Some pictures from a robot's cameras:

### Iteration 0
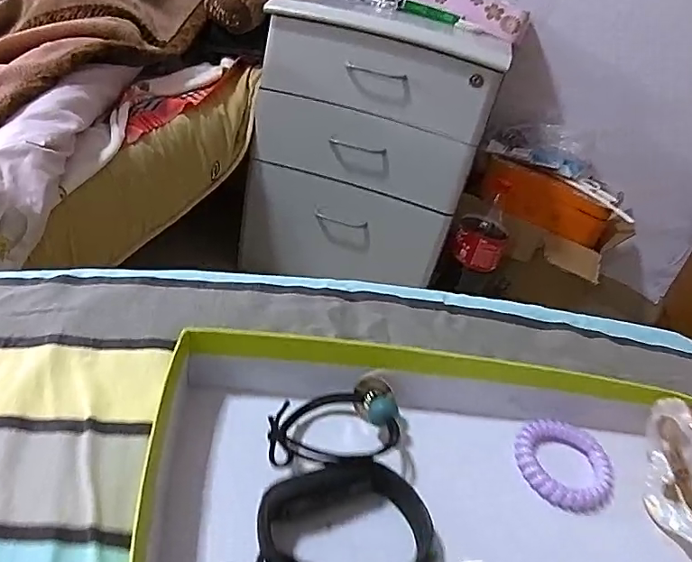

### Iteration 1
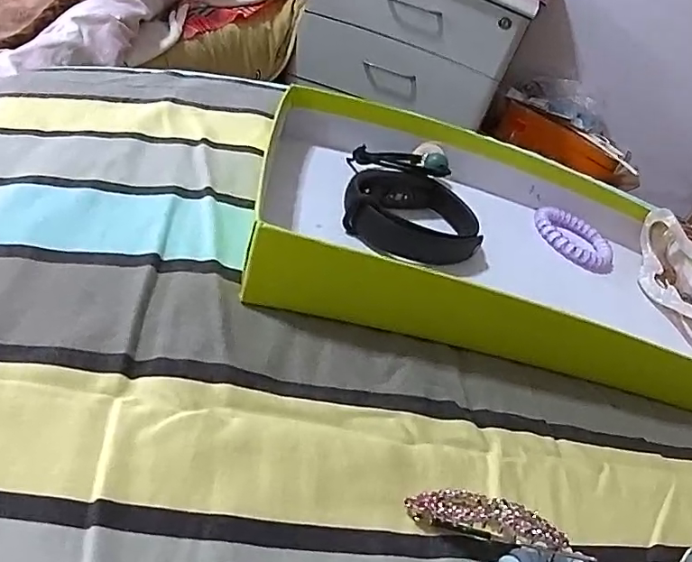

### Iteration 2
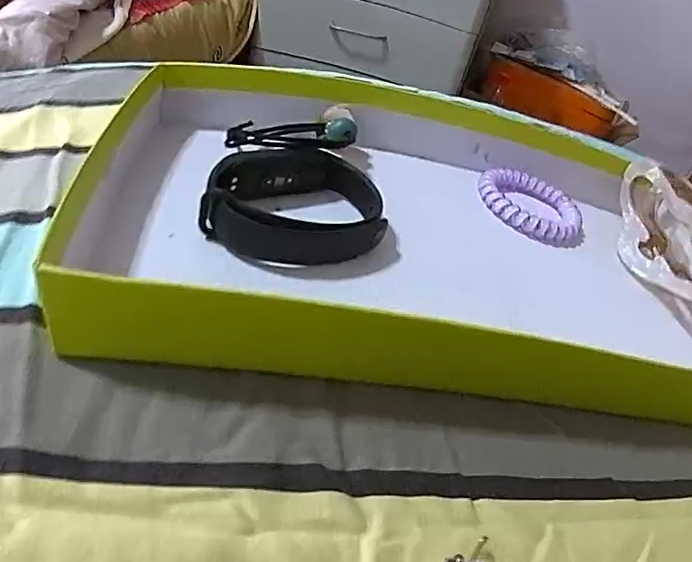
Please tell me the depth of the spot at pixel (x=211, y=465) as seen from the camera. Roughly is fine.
132 mm
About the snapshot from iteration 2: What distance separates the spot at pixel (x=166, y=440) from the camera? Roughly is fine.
135 mm
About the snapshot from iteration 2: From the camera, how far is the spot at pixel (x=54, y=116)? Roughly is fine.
250 mm
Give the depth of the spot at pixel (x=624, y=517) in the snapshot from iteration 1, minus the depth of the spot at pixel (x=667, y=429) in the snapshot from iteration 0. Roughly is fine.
-68 mm
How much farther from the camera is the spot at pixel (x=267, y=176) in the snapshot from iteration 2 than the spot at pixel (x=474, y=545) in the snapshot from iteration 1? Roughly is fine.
58 mm
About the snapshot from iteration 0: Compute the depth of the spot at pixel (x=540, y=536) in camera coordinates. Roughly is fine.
206 mm
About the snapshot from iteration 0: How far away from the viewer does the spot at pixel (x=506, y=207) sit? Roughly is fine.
1148 mm
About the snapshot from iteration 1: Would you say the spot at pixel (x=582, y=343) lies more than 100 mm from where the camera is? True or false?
true
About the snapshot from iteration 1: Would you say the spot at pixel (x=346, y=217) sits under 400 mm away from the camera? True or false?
true
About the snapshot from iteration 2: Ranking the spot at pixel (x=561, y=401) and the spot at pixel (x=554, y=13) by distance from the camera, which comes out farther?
the spot at pixel (x=554, y=13)
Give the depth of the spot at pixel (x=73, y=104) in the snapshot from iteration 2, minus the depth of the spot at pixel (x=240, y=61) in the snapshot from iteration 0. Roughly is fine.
-710 mm
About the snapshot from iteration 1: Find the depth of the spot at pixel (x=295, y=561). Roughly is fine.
130 mm
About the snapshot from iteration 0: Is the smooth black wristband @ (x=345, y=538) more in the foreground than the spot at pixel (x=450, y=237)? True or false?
true
